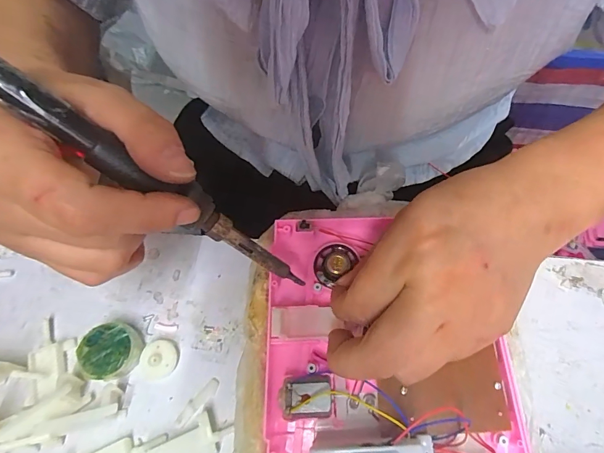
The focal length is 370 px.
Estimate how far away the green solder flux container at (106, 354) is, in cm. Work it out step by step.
Edge pixels: (76, 348), (143, 348)
True size: about 4.2 cm
Apparent size = 143 - 76 = 67 px
Depth = focal length * true size / apparent size = 370 * 4.2 / 67 = 23.2 cm
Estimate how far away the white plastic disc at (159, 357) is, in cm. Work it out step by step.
Edge pixels: (139, 359), (179, 359)
True size: about 2.6 cm
Apparent size = 179 - 139 = 40 px
Depth = focal length * true size / apparent size = 370 * 2.6 / 40 = 24.1 cm
